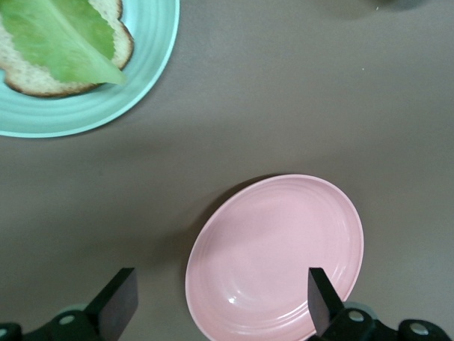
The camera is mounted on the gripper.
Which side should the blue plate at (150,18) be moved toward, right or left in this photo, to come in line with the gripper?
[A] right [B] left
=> A
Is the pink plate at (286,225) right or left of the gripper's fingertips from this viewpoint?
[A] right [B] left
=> A
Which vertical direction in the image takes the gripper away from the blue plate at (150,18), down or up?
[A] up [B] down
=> B
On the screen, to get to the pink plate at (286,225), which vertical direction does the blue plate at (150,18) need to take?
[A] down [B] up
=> A
